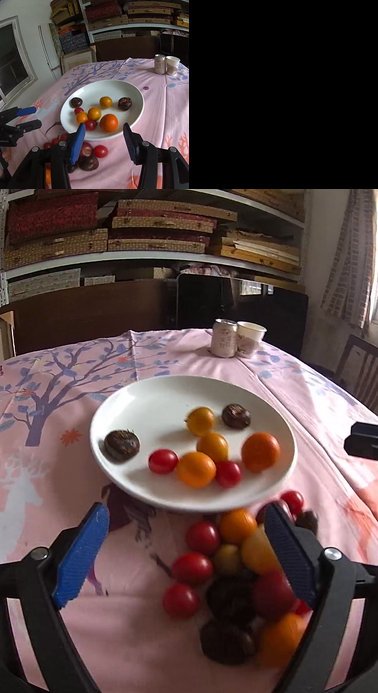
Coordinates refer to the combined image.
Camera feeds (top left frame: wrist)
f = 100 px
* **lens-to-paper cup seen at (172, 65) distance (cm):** 34.3
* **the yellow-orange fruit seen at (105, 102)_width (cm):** 3.9
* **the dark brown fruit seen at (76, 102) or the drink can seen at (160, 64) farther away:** drink can
